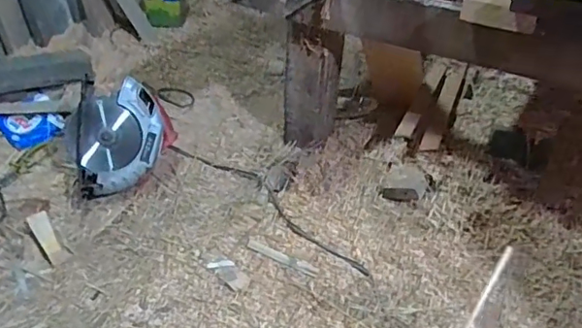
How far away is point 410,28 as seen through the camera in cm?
98.8

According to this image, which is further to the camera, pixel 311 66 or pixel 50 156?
pixel 50 156

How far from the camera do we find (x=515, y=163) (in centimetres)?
114.4

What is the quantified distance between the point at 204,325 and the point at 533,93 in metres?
0.857

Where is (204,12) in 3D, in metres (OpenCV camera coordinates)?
(-0.313, -0.547, 1.967)

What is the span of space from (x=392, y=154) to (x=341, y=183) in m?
0.131

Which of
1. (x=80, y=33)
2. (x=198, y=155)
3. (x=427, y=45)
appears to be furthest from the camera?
(x=80, y=33)

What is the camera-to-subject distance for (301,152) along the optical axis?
1.316 m

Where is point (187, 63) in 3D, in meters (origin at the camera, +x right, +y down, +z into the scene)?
(-0.326, -0.317, 1.721)

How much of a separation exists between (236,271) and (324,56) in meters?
0.485

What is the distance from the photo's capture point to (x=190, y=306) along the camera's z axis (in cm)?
101.9

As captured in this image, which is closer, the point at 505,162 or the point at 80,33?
the point at 505,162

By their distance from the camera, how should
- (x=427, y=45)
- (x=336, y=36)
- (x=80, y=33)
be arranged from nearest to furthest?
(x=427, y=45) < (x=336, y=36) < (x=80, y=33)

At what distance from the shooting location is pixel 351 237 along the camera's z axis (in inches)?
45.37

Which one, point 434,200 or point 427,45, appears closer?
point 427,45

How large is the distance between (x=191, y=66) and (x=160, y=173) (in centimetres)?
52.6

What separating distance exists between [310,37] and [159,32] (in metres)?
0.815

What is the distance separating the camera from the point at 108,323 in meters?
0.986

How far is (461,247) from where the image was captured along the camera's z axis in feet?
3.677

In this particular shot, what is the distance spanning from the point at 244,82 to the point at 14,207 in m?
0.763

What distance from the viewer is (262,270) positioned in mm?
1093

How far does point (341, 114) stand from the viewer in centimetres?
145.6

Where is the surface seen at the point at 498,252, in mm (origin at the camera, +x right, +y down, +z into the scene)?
(420, 180, 1107)
